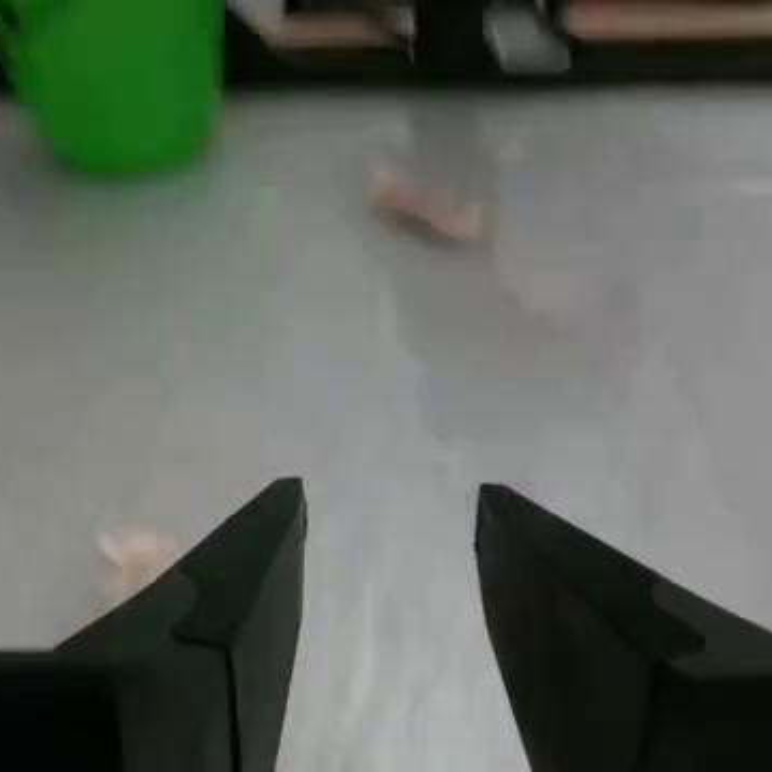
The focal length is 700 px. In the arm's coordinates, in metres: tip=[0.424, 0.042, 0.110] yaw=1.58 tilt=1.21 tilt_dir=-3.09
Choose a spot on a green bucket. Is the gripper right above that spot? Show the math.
Green bucket: pixel (110, 61)
Where the gripper would land: below the image
Error right in the image ≈ -0.129 m
Error up in the image ≈ 0.319 m
Image right, in the arm's axes = (cos(yaw), sin(yaw)) = (cos(1.58), sin(1.58)) = (-0.009, 1.000)
Image up, in the arm's axes = (-sin(yaw), cos(yaw)) = (-1.000, -0.009)
Move = error right × image right + error up × image up = -0.129 × (-0.009, 1.000) + 0.319 × (-1.000, -0.009) = (-0.318, -0.132) m
New position = tip + move = (0.424, 0.042) + (-0.318, -0.132) = (0.106, -0.090) m
Length of the move = √((-0.318)² + (-0.132)²) = 0.344 m
Lined up (within 0.02 m)? 0.344 ≥ 0.02, so no
